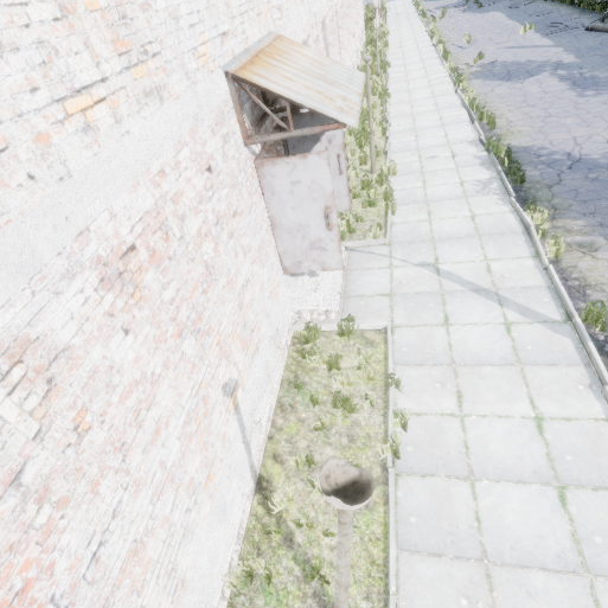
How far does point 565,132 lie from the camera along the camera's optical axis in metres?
12.8

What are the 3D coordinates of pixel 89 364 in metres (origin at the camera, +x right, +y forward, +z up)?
(-1.52, 2.58, -0.43)

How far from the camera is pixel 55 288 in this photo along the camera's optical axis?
2358 mm

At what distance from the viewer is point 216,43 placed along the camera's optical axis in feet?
16.4

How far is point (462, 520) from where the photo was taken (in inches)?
185

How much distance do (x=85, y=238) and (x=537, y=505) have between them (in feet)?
18.8

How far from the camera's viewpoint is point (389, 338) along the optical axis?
23.4 ft

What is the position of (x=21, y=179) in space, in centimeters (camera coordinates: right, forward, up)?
(-166, 220, 73)

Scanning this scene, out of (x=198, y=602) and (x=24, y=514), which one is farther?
(x=198, y=602)

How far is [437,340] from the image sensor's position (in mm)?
7054

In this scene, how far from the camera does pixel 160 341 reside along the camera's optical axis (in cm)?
341

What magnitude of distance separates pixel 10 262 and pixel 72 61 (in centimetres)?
155

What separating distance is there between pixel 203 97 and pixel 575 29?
87.8ft

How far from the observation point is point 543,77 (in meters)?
17.3

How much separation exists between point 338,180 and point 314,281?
7.55ft

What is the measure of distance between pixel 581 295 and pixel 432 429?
160 inches

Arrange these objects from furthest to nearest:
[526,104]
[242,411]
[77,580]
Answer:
[526,104], [242,411], [77,580]

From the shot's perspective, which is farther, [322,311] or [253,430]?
[322,311]

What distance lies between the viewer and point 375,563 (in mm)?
4388

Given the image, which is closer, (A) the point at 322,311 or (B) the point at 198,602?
(B) the point at 198,602

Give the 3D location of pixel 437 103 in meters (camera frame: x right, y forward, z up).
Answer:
(5.76, 17.52, 8.62)

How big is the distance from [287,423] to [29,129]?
5.18 m

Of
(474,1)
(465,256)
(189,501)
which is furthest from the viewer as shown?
(474,1)
